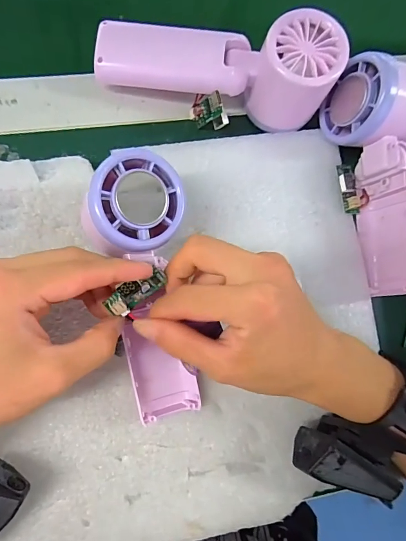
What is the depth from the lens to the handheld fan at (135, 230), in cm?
22.7
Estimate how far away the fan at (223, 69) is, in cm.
25.1
